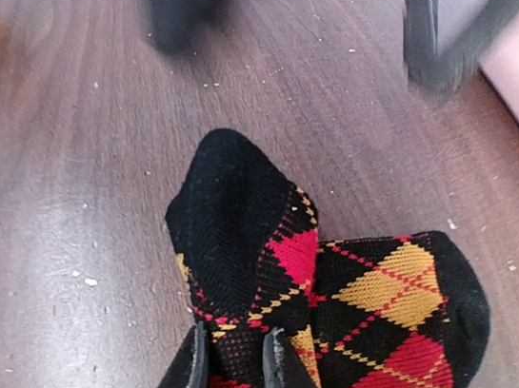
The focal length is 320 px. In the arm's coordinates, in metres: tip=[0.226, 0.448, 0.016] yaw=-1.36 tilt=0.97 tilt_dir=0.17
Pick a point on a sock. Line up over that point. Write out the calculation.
Sock: pixel (242, 224)
Spot straight below the gripper: (236, 339)
Offset right in the image ≈ 0.001 m
Offset up in the image ≈ 0.028 m
Image right, in the arm's axes = (cos(yaw), sin(yaw)) = (cos(-1.36), sin(-1.36)) = (0.209, -0.978)
Image up, in the arm's axes = (-sin(yaw), cos(yaw)) = (0.978, 0.209)
Move = offset right × image right + offset up × image up = 0.001 × (0.209, -0.978) + 0.028 × (0.978, 0.209) = (0.028, 0.005) m
Goal = tip + move = (0.226, 0.448) + (0.028, 0.005) = (0.254, 0.453) m
Length of the move = √(0.028² + 0.005²) = 0.028 m
Lined up to begin with (within 0.02 m)? 0.028 ≥ 0.02, so no
